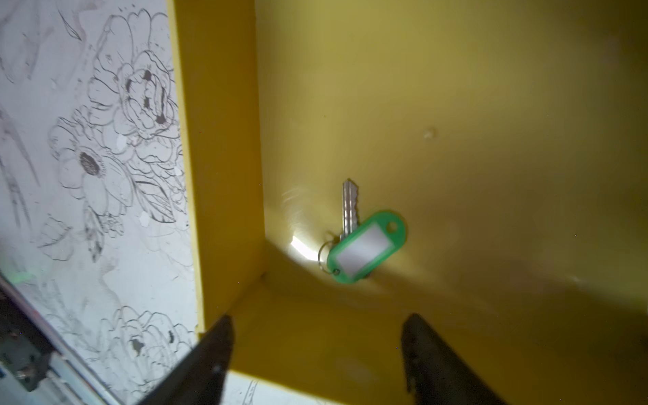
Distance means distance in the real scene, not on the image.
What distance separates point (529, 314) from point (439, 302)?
about 4.0 centimeters
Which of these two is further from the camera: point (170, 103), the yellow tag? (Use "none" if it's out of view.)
none
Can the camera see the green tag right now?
yes
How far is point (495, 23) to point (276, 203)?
about 13.3 centimeters
